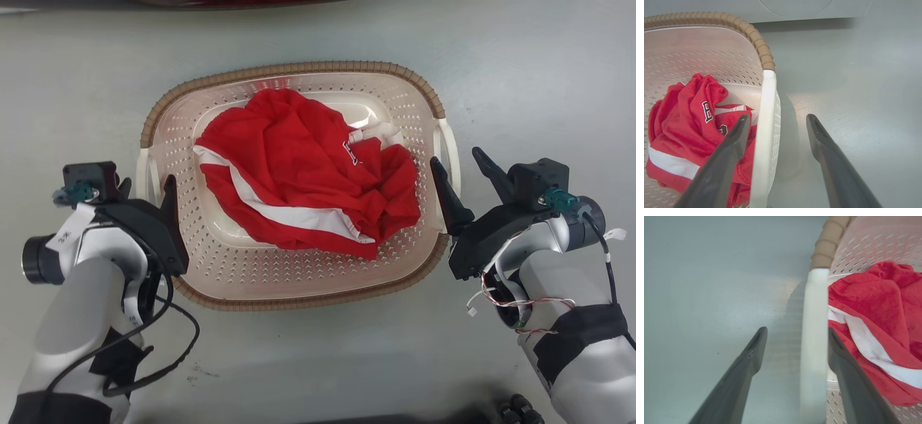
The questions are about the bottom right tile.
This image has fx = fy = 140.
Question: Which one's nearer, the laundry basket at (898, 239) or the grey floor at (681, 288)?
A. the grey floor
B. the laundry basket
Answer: B

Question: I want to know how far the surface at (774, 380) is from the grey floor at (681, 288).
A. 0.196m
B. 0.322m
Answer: A

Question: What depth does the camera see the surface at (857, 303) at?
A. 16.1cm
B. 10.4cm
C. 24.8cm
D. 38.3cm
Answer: A

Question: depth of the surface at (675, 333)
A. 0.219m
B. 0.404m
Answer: A

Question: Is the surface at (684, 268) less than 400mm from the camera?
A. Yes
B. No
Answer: A

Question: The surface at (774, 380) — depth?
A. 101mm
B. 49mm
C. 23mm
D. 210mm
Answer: D

